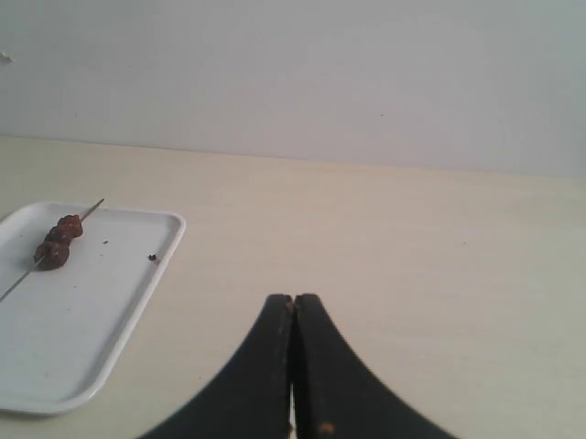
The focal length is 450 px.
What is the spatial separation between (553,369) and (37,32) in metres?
0.700

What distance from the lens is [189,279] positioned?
431 mm

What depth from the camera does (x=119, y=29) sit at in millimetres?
600

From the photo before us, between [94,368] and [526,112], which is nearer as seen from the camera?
[94,368]

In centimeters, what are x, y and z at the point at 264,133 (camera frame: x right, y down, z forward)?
(-4.1, -10.0, 67.0)

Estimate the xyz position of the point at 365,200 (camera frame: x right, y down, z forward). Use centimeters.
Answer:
(9.7, -0.1, 58.8)

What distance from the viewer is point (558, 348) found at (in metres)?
0.385

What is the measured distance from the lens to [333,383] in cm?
7.6

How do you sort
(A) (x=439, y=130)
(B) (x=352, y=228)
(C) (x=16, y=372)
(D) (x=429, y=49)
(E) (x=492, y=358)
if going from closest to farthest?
(C) (x=16, y=372)
(E) (x=492, y=358)
(B) (x=352, y=228)
(D) (x=429, y=49)
(A) (x=439, y=130)

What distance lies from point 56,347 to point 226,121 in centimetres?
39.7

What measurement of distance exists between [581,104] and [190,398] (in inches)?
24.15

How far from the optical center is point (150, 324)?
0.380 meters

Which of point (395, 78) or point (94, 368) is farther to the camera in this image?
point (395, 78)

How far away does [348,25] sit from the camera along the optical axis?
57.9 cm

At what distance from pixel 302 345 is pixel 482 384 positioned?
12.37 inches

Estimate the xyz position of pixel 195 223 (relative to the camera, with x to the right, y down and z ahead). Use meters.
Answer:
(-0.110, 0.025, 0.516)

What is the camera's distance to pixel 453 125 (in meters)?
0.644

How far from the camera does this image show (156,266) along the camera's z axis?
1.442 feet

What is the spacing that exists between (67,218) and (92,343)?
16.5 centimetres

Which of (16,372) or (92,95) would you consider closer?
(16,372)

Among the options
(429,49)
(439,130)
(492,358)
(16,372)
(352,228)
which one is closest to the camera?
(16,372)

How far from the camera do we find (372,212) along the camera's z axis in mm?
563

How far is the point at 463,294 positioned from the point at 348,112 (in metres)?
0.310
